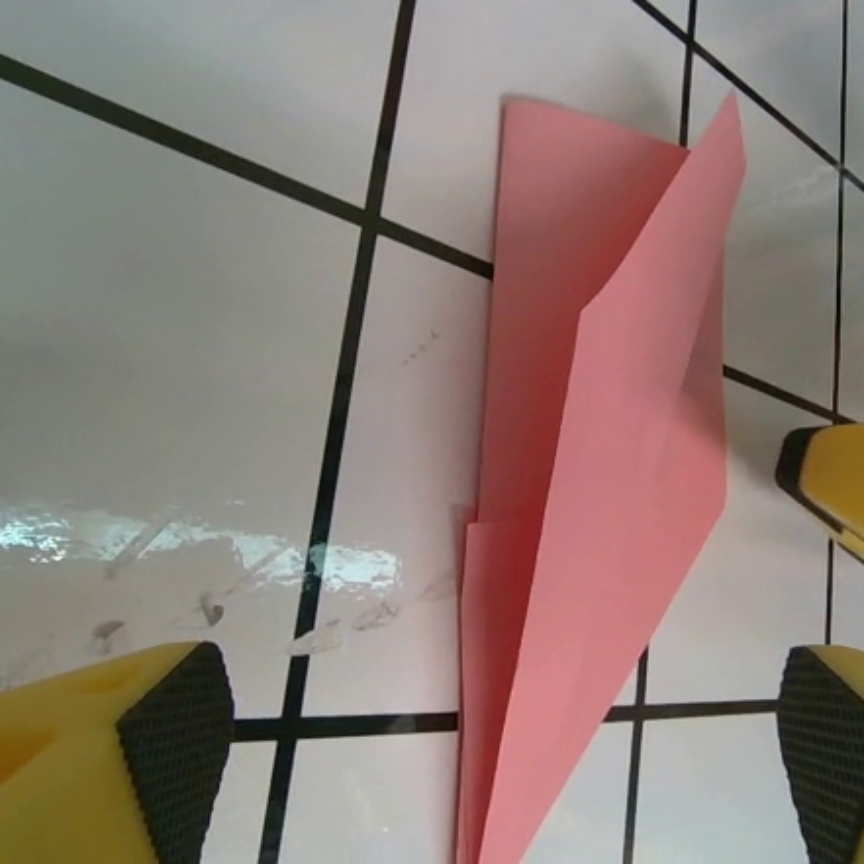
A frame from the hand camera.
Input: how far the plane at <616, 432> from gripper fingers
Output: It measures 8.9 cm.
